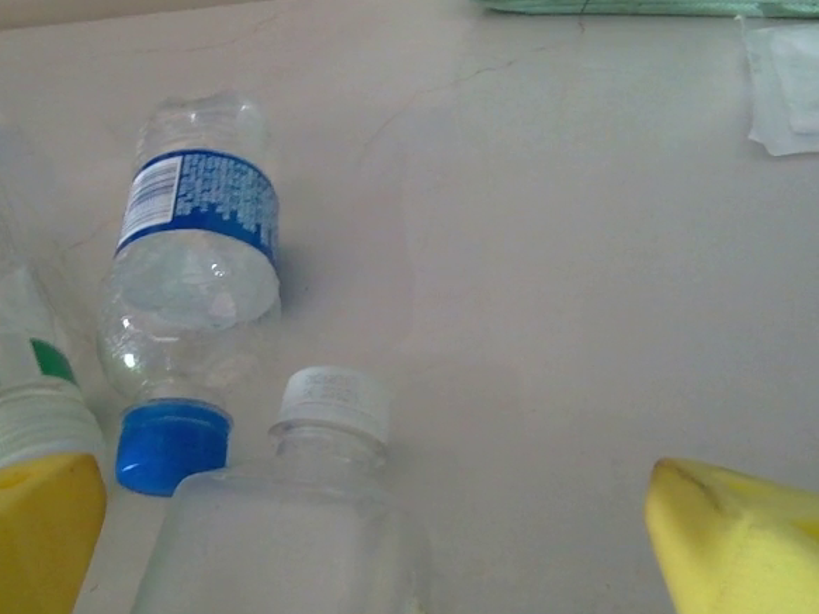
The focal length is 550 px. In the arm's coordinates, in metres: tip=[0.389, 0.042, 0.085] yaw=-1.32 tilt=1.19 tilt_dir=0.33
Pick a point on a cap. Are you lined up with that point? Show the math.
Cap: pixel (174, 440)
Spot straight below the gripper: (391, 519)
Gap right in the image ≈ -0.062 m
Gap up in the image ≈ 0.029 m
Image right, in the arm's axes = (cos(yaw), sin(yaw)) = (cos(-1.32), sin(-1.32)) = (0.248, -0.969)
Image up, in the arm's axes = (-sin(yaw), cos(yaw)) = (0.969, 0.248)
Move = gap right × image right + gap up × image up = -0.062 × (0.248, -0.969) + 0.029 × (0.969, 0.248) = (0.013, 0.067) m
Target = tip + move = (0.389, 0.042) + (0.013, 0.067) = (0.402, 0.109) m
Length of the move = √(0.013² + 0.067²) = 0.068 m
Lined up (within 0.02 m)? 0.068 ≥ 0.02, so no
